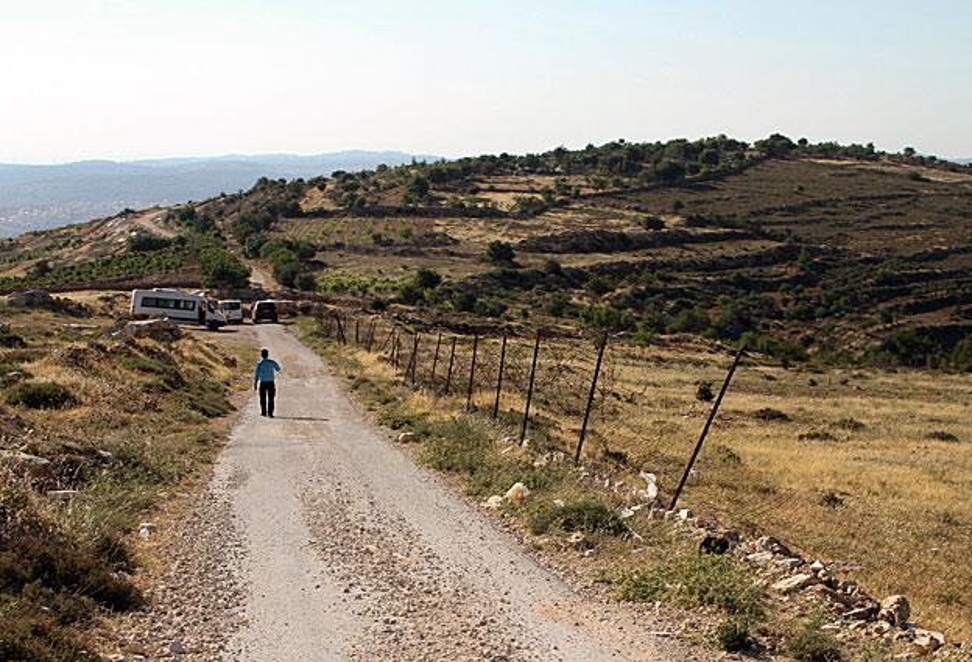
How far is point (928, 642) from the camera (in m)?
8.070
